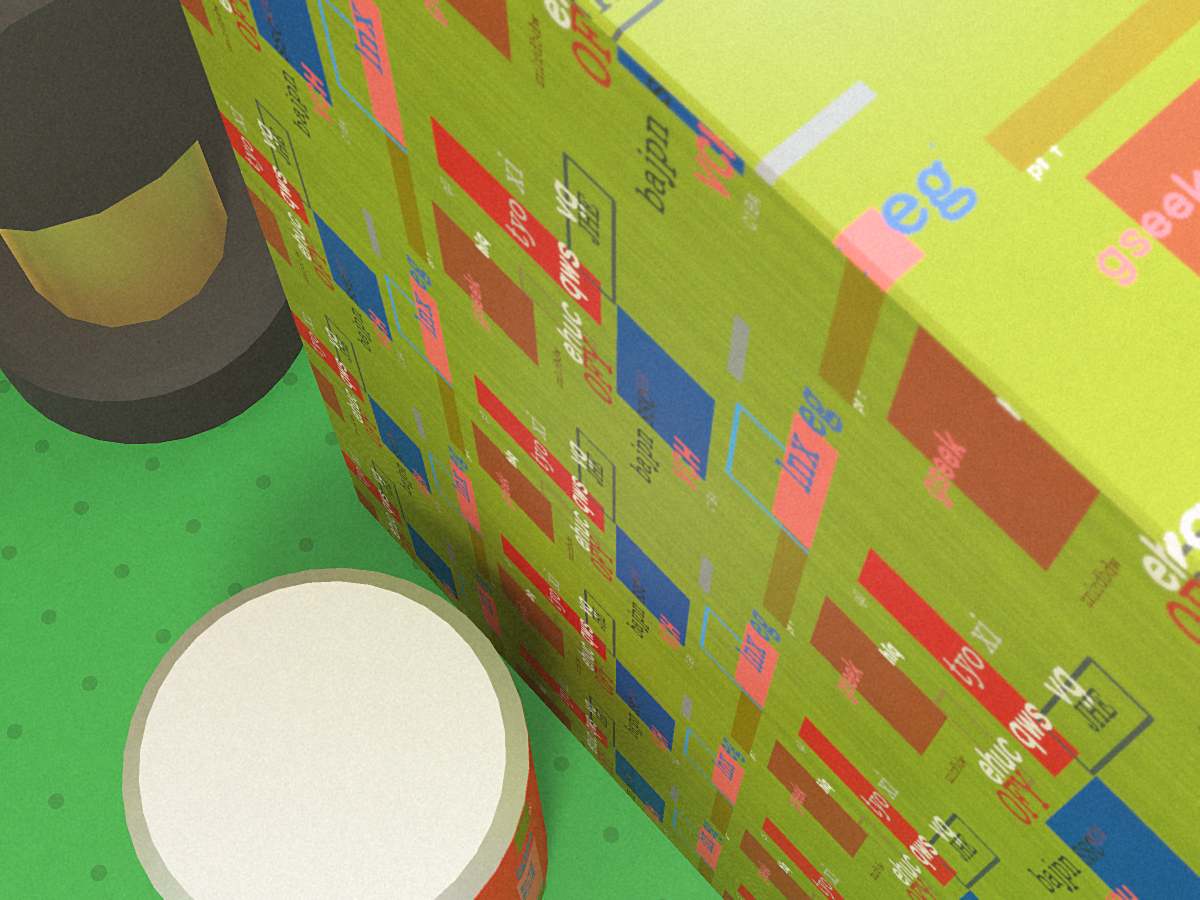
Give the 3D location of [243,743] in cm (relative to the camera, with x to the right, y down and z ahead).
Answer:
(-6.4, 5.3, 33.5)

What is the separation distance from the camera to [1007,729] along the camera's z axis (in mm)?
200

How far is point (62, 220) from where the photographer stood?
0.377 meters

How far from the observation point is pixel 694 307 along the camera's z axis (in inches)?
7.50

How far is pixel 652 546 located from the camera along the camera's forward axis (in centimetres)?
26.8

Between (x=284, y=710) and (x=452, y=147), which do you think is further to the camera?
(x=284, y=710)

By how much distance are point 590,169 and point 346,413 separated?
0.218 metres

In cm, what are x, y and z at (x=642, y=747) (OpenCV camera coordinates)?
(0.9, 6.1, 38.3)

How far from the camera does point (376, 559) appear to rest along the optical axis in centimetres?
46.4

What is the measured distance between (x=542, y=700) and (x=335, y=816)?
0.405 ft

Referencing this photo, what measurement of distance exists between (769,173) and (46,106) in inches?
8.91

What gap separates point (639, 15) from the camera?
16.3 centimetres

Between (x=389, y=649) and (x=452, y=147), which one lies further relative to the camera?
(x=389, y=649)

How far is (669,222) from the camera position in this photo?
181 mm

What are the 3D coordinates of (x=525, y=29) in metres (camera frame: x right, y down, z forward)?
(-0.007, -0.040, 0.177)

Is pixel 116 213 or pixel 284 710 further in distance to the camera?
pixel 116 213

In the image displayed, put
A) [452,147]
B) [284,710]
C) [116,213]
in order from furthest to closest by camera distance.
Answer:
[116,213] → [284,710] → [452,147]

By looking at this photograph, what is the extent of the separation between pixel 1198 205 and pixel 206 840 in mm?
229

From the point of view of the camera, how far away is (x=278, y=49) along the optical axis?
250 millimetres

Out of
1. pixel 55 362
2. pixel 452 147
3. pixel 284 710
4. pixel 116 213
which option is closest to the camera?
pixel 452 147

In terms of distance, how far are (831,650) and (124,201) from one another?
9.10 inches

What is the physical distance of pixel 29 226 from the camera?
1.219 feet

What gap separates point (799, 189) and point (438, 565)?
11.44 inches
